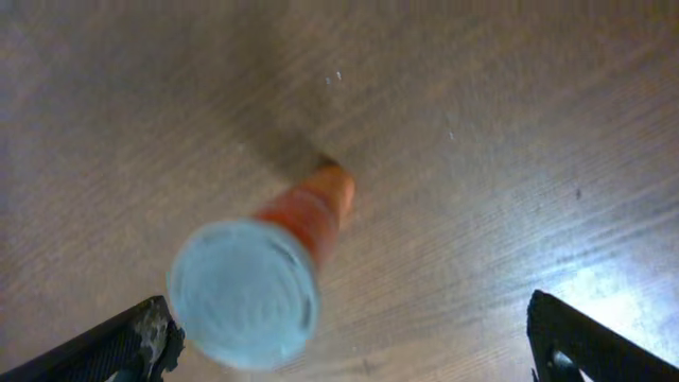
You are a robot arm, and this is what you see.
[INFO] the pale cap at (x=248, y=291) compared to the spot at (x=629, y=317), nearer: the pale cap at (x=248, y=291)
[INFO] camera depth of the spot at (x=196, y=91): 20.8 cm
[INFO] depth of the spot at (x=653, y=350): 20.3 cm
